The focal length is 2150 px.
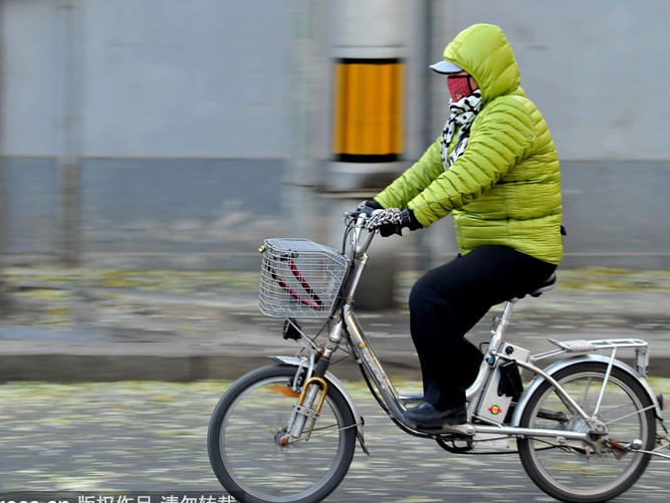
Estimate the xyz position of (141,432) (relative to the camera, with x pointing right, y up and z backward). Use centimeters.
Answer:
(-97, -91, -1075)

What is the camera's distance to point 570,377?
876 cm

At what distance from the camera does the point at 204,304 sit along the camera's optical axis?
1637 centimetres

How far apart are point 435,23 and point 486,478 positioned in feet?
32.1

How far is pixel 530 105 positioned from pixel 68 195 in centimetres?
1134

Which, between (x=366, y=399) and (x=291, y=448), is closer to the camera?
(x=291, y=448)

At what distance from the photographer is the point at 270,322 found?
14918mm

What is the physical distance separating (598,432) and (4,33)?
1138 cm

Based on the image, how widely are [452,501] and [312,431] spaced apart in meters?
0.75

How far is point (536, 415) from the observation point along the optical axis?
870 centimetres

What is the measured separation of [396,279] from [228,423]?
23.8ft

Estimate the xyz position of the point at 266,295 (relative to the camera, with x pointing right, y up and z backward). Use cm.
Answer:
(-26, -16, -800)

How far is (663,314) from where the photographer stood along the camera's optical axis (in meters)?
16.1

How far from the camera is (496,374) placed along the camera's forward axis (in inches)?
344

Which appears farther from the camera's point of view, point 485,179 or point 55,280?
point 55,280

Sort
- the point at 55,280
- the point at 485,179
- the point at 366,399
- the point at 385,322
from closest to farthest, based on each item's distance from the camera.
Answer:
1. the point at 485,179
2. the point at 366,399
3. the point at 385,322
4. the point at 55,280

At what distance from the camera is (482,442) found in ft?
28.4

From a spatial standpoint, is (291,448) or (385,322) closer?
(291,448)

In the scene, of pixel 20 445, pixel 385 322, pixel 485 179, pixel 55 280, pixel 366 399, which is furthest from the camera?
pixel 55 280

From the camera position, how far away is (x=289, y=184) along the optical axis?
693 inches

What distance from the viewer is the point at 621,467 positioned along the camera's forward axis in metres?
8.93

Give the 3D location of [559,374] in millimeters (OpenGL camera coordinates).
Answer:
(916, -499, -8734)

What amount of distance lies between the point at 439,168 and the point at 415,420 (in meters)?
1.20
